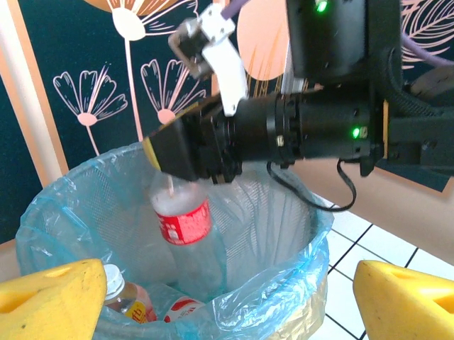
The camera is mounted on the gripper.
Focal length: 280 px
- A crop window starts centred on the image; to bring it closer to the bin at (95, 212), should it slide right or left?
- left
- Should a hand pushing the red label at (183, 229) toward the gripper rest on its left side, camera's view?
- yes
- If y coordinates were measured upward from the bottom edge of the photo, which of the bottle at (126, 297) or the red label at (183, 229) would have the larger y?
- the red label
